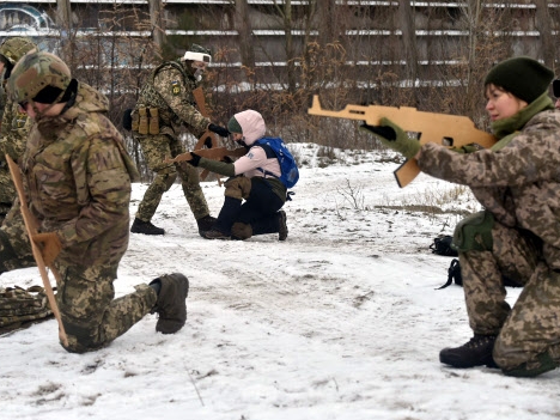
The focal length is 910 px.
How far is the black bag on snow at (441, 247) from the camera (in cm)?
732.4
